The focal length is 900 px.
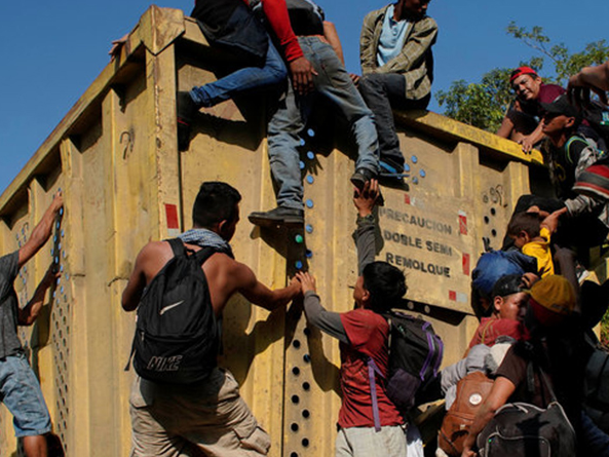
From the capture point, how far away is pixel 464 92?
51.3ft

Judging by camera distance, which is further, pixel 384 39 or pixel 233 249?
pixel 384 39

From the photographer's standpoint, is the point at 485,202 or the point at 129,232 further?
the point at 485,202

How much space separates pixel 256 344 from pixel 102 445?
97 cm

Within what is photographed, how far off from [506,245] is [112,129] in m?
2.20

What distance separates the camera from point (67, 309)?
4.90 m

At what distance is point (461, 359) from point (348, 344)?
27.9 inches

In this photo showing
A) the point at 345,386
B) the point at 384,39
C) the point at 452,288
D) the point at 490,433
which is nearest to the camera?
the point at 490,433

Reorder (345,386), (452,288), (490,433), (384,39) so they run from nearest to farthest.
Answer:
(490,433) < (345,386) < (452,288) < (384,39)

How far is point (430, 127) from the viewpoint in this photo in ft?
15.9

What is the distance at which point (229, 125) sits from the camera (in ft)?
13.6

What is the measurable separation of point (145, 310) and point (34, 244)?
6.12 ft

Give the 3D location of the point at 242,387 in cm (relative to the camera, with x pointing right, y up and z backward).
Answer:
(-27, -69, -387)

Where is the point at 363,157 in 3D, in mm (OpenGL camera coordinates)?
(282, 335, -4312)

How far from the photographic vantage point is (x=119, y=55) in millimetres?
4252

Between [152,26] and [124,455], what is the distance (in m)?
1.87

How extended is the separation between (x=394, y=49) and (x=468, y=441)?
294 centimetres

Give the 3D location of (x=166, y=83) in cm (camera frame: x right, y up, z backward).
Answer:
(-58, 61, -391)

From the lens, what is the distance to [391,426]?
3809mm

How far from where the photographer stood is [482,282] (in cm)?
462

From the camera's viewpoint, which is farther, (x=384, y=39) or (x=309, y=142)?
(x=384, y=39)

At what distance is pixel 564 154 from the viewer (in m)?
5.00

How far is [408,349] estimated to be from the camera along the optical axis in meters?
3.98
